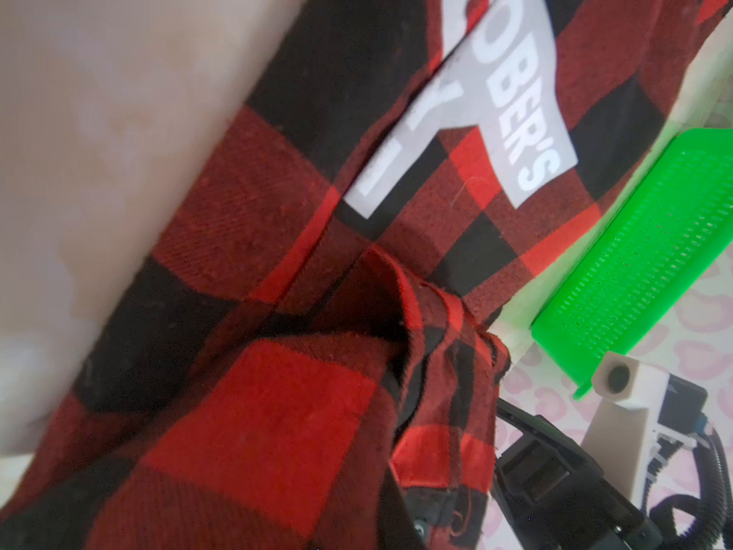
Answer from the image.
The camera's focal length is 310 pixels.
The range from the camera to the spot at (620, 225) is 418 millimetres.
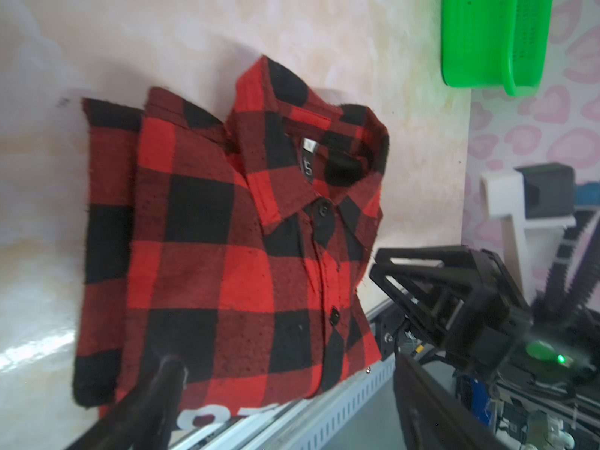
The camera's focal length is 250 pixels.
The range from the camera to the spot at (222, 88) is 193 millimetres.
